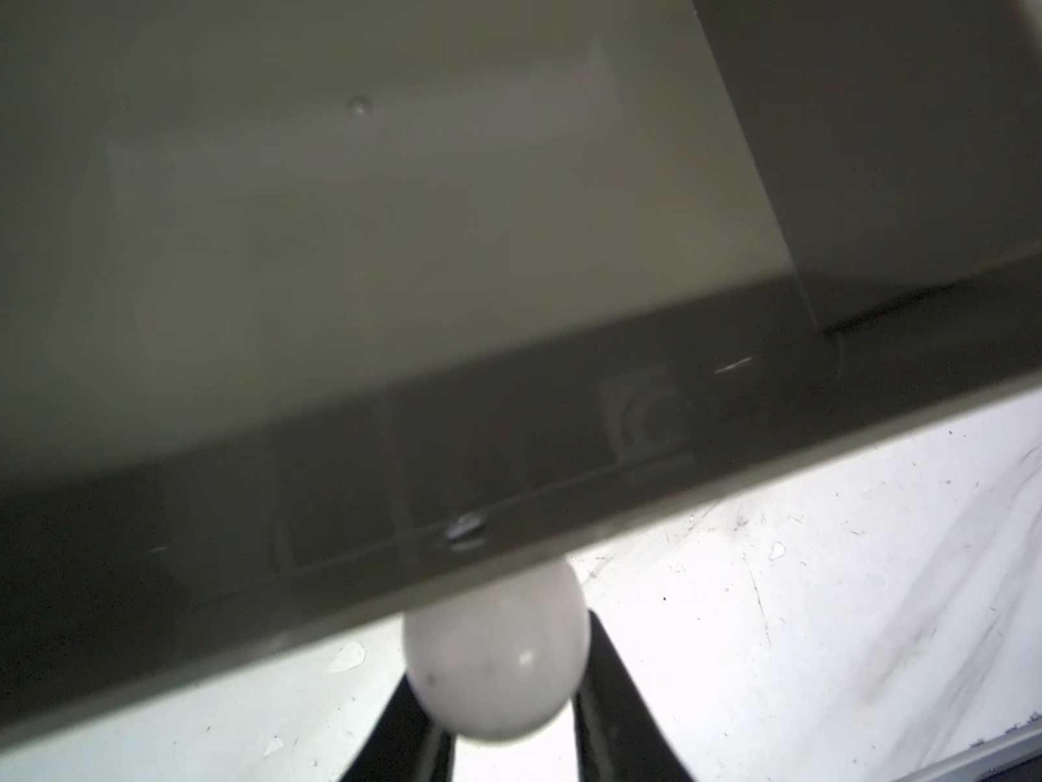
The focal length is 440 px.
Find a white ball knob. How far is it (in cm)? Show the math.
Pixel: (459, 642)
Edges: (414, 692), (589, 629)
Apparent size = sqrt((589 - 414)^2 + (692 - 629)^2) = 186 px
Actual size ≈ 3.1 cm
Depth = focal length * actual size / apparent size = 440 * 3.1 / 186 = 7.3 cm
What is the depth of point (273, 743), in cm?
20.5
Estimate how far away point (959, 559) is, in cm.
24.2
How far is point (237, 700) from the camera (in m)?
0.21
